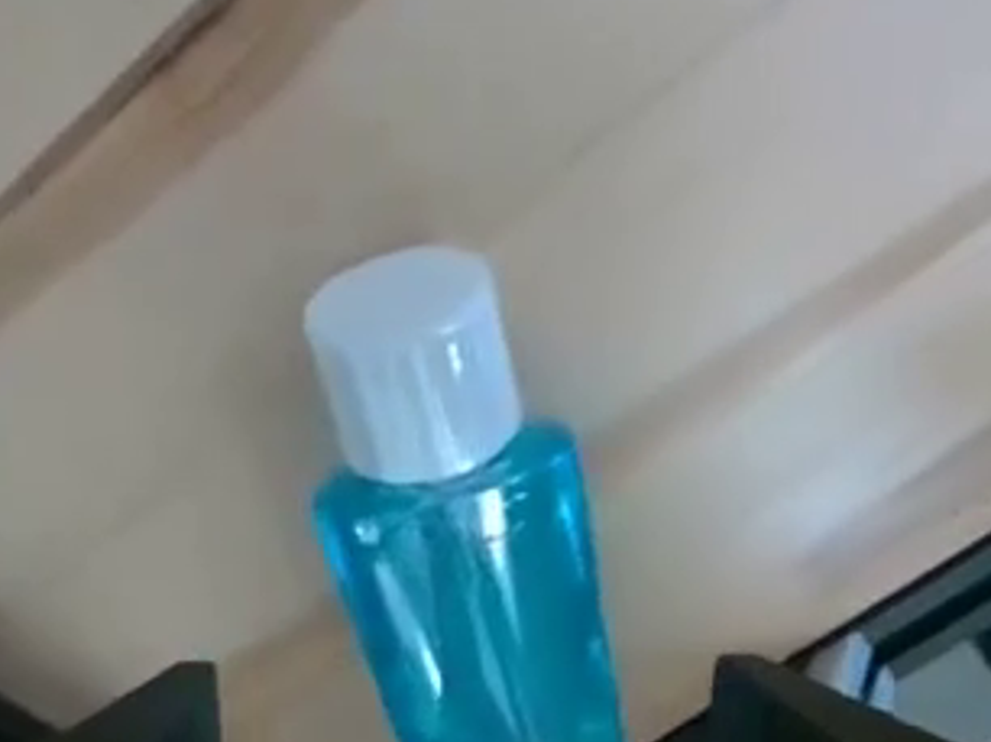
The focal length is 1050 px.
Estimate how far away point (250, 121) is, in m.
0.117
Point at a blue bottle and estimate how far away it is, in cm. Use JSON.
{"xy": [455, 588], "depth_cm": 13.5}
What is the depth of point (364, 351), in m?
0.123
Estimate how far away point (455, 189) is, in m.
0.125
